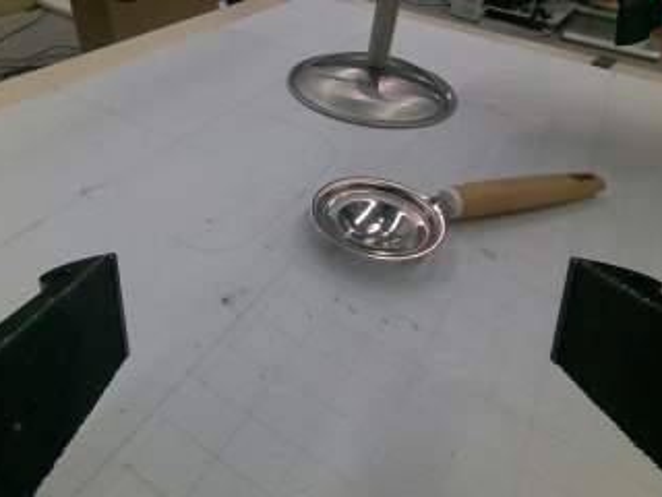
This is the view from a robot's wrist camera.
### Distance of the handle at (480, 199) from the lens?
About 10 inches

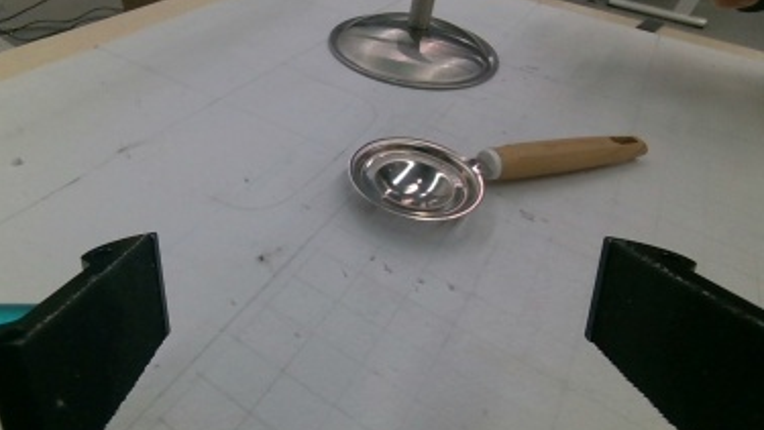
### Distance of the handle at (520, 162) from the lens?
About 10 inches

